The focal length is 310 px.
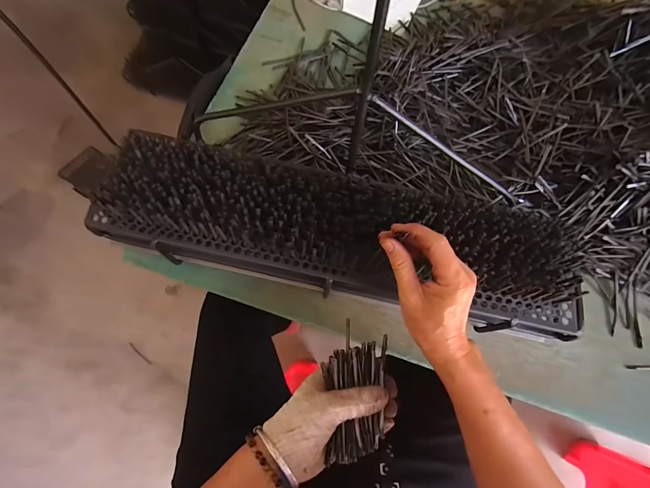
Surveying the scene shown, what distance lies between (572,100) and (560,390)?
0.447m

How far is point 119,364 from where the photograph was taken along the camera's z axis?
0.966m

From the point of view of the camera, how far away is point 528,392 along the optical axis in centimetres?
41.3

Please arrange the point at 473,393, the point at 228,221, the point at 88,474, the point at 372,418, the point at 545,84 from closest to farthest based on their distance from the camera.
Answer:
the point at 473,393, the point at 372,418, the point at 228,221, the point at 545,84, the point at 88,474

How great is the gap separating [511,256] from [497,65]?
1.280 feet

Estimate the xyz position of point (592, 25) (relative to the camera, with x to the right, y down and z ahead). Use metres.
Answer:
(0.446, -0.363, 0.512)

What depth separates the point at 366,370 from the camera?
0.324 meters

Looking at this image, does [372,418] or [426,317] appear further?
[372,418]

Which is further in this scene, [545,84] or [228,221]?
[545,84]

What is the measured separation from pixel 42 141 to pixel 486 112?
144.5cm

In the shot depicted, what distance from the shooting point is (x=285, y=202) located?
1.157 ft

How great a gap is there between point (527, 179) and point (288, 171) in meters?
0.381

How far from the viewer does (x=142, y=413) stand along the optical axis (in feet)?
3.129

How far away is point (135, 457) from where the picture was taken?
920 millimetres

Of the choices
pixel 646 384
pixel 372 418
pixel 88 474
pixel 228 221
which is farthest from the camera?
pixel 88 474

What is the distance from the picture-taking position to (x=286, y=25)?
2.036ft

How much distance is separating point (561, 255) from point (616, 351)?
0.216 meters

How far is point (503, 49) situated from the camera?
54.4 centimetres

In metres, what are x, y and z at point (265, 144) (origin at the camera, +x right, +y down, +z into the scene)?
(-0.097, -0.162, 0.498)

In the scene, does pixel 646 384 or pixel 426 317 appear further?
pixel 646 384

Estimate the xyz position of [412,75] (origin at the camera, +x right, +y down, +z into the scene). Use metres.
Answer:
(0.153, -0.295, 0.539)

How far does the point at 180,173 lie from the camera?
1.192 feet

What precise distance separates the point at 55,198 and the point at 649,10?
1.639 meters
